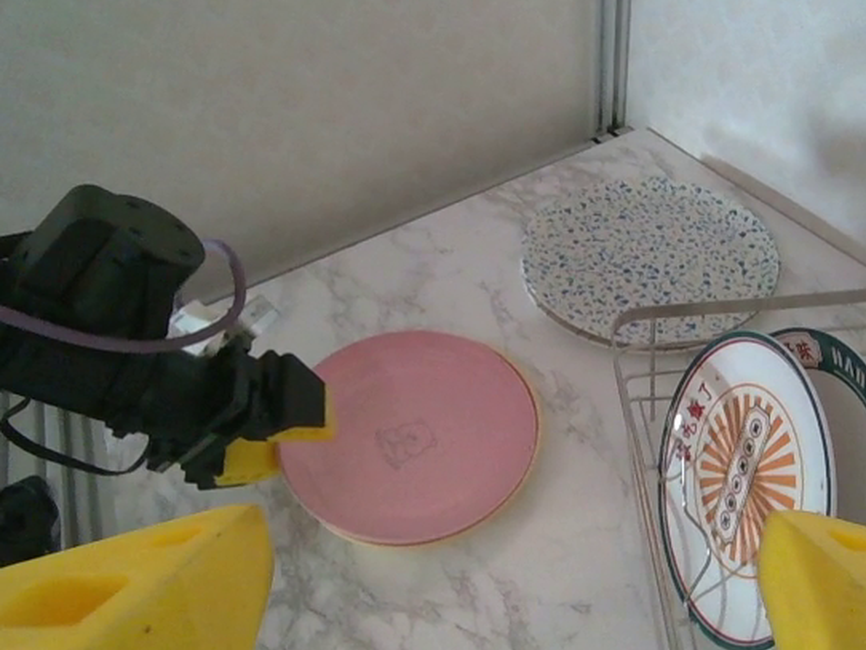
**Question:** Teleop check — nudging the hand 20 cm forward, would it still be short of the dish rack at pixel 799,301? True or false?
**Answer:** True.

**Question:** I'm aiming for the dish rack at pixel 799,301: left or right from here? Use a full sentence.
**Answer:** From the hand's current position, the dish rack at pixel 799,301 is to the right.

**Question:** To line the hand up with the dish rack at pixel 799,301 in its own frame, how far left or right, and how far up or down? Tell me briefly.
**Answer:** You'd move 20.9 cm to the right and 12.3 cm down.

